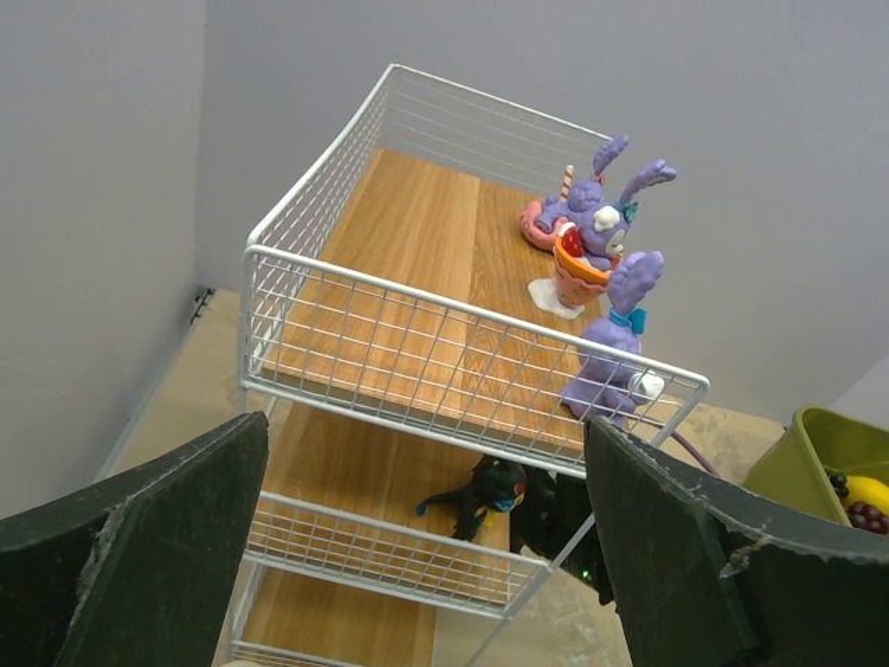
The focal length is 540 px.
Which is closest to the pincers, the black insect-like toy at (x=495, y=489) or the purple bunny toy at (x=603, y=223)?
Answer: the purple bunny toy
